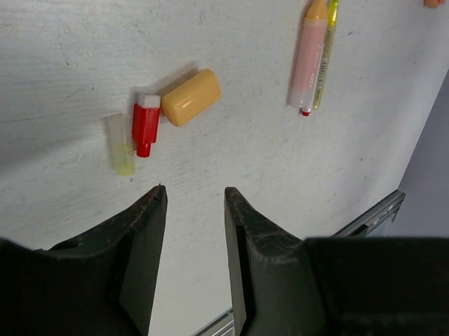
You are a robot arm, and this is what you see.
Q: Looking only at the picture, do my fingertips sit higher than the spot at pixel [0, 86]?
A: no
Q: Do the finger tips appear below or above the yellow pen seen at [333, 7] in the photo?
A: below
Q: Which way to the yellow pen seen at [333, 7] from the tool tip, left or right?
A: right
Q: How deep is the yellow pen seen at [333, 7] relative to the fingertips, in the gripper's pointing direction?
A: around 7.4 in
